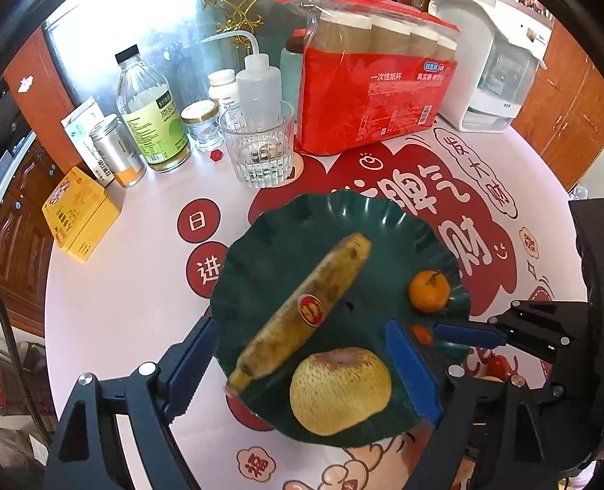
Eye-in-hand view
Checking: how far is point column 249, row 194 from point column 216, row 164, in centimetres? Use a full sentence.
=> Going straight from point column 249, row 194 to point column 216, row 164 covers 8.1 centimetres.
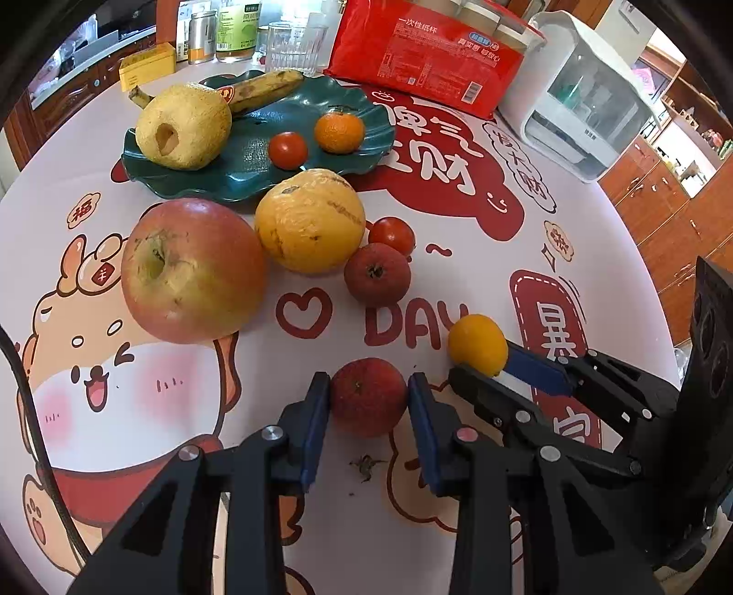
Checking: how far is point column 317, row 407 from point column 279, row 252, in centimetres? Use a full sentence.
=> Going straight from point column 317, row 407 to point column 279, row 252 covers 7.0 centimetres.
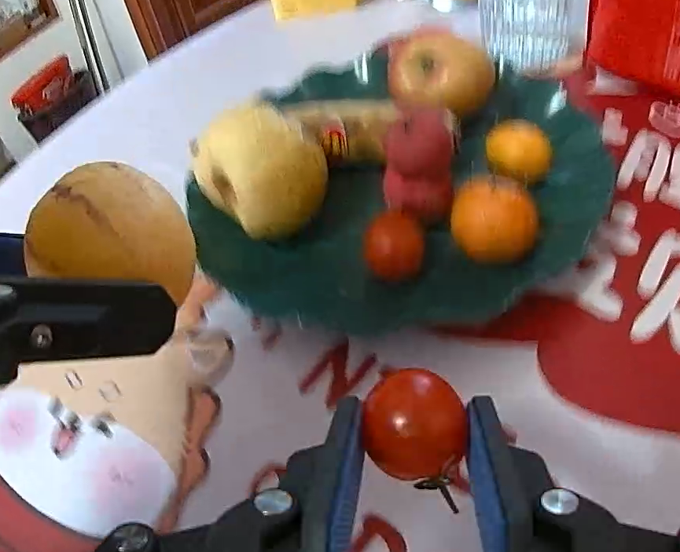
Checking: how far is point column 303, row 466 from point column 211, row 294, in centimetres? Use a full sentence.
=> Going straight from point column 303, row 466 to point column 211, row 294 covers 17.0 centimetres.
